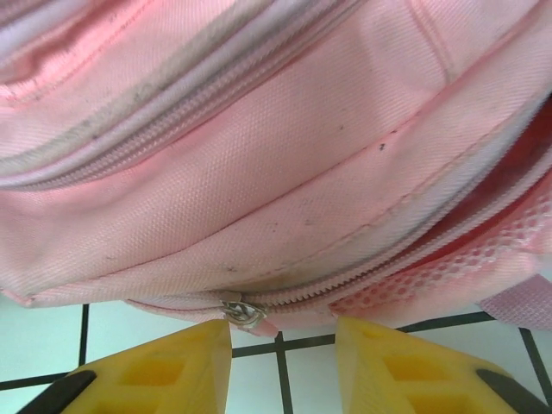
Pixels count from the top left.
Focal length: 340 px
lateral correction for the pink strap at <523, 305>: right
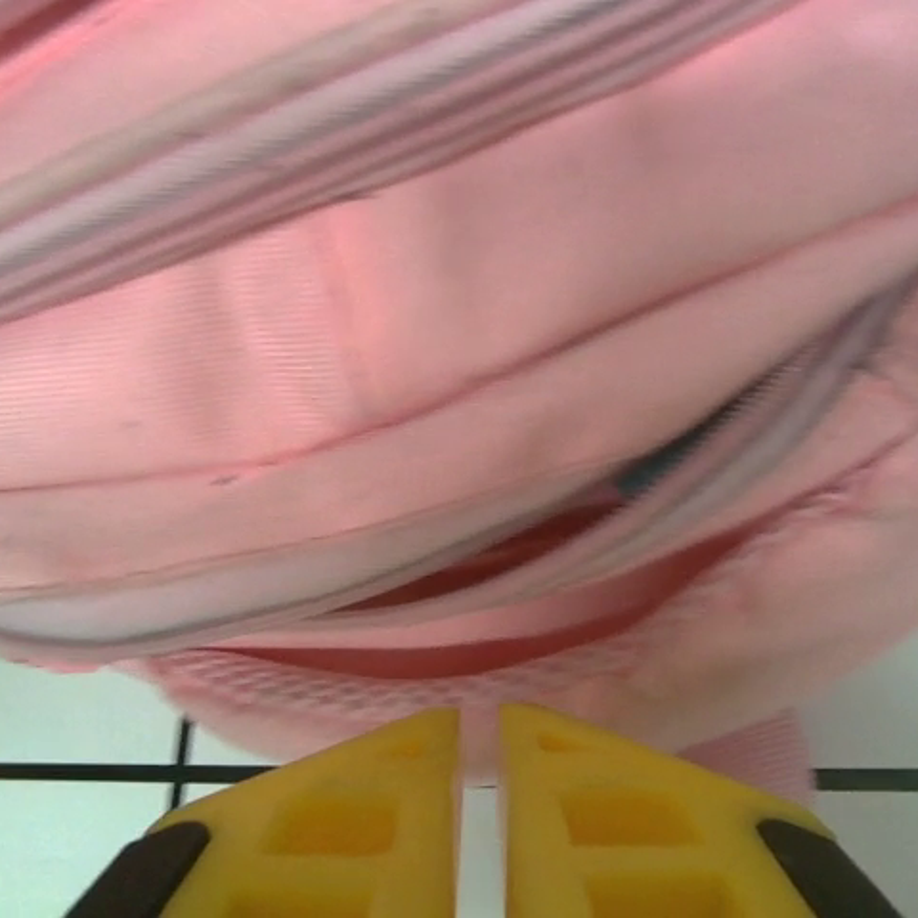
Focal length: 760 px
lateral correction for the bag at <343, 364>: left
